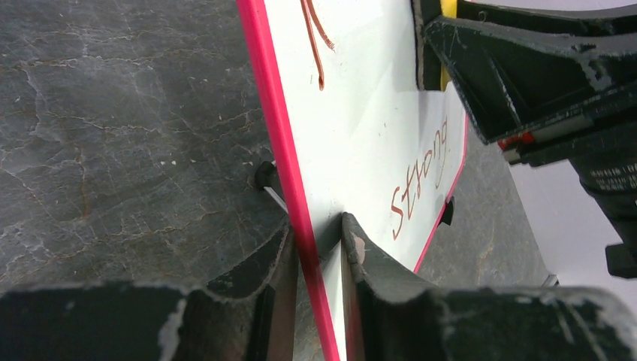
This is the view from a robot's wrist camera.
**which of the point at (499, 47) and the point at (583, 222) does the camera see from farther away**
the point at (583, 222)

**The point at (318, 122) — depth? Roughly is fine.**
approximately 12 cm

**Please compute the straight-line distance between the point at (143, 107) and the point at (59, 193). Roughly is fine.**
approximately 7 cm

**From this vantage point, how far off is the point at (143, 107)? Roughly is fine.**
approximately 22 cm

**Can you tell if the point at (59, 193) is more than 30 cm away from the camera? Reply YES or NO.**
NO

**Estimate depth: the point at (422, 141). Roughly is fine.**
approximately 24 cm

**Straight-line distance, the point at (583, 222) to the point at (187, 109)? Roughly is fine.**
approximately 76 cm

